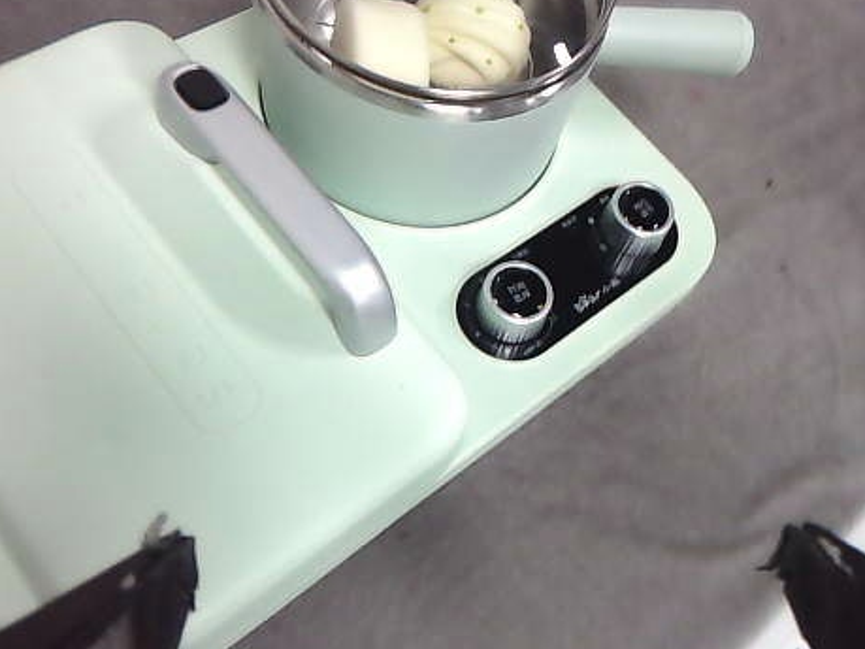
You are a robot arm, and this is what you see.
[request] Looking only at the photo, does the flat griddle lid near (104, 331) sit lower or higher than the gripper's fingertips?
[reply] Higher.
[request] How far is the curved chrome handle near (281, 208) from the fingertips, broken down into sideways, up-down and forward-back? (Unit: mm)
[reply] Left: 82 mm, then up: 6 mm, then forward: 224 mm.
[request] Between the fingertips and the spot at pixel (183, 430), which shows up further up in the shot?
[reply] The spot at pixel (183, 430).
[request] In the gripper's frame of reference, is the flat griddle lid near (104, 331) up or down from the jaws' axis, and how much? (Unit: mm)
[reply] Down: 37 mm.
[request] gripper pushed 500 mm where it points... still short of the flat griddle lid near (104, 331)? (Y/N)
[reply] N.
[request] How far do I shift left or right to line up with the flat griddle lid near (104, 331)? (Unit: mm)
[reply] Left: 149 mm.
